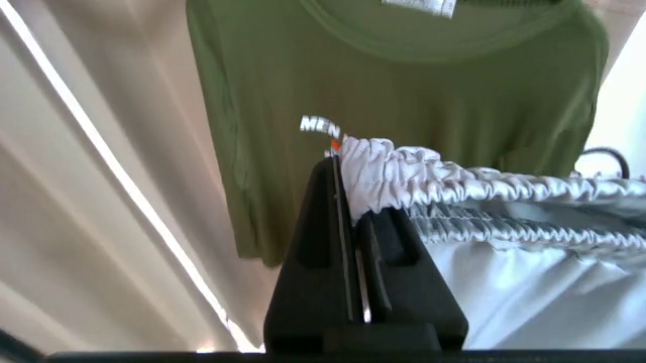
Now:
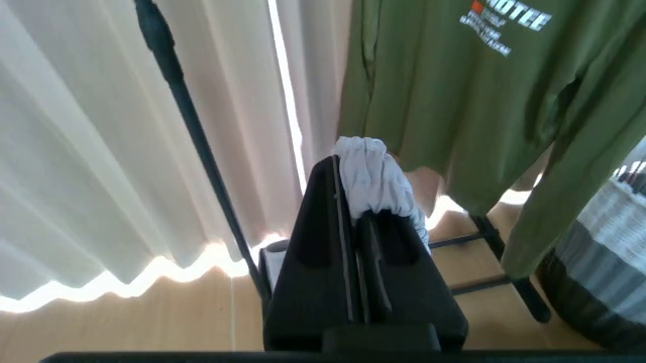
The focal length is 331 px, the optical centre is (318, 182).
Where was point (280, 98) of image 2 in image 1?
[153, 242]
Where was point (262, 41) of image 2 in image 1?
[111, 196]
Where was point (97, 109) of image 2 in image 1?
out of view
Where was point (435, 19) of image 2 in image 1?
[299, 154]
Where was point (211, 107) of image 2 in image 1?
[69, 269]
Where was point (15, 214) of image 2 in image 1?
out of view
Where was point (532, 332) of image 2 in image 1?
out of view
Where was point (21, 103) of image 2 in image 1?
out of view
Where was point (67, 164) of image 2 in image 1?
out of view
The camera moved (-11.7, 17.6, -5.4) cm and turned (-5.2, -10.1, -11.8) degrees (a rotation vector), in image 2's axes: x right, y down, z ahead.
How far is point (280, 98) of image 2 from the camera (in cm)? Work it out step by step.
Same point in image 1: (153, 242)
Lens distortion: small
With the camera's turn undone = (153, 242) rotated by (5.2, 10.1, 11.8) degrees = (216, 182)
Shift in y = 182 − 98 = 84 px
Pixels from centre = 182 − 182 = 0 px
Depth = (focal length × move down − pixels from centre × move ahead) / shift = (331 × 17.6 − 0 × (-5.4)) / 84 = (5825.6 − 0) / 84 = 5825.6 / 84 = 69.4 cm
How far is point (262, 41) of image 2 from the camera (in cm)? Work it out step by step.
Same point in image 1: (111, 196)
Lens distortion: small
With the camera's turn undone = (111, 196) rotated by (5.2, 10.1, 11.8) degrees = (188, 133)
Shift in y = 133 − 41 = 92 px
Pixels from centre = 133 − 182 = -49 px
Depth = (focal length × move down − pixels from centre × move ahead) / shift = (331 × 17.6 − (-49) × (-5.4)) / 92 = (5825.6 − 264.6) / 92 = 5561 / 92 = 60.4 cm
